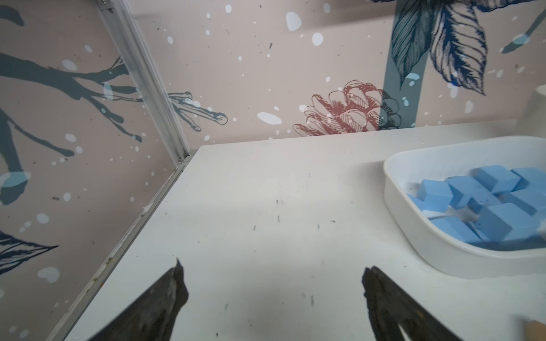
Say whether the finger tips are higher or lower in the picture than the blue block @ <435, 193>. Lower
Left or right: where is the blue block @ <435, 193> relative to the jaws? Right
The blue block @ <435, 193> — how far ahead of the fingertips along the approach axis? Approximately 0.159 m
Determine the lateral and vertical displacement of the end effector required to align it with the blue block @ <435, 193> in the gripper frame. Right 0.228 m; down 0.064 m
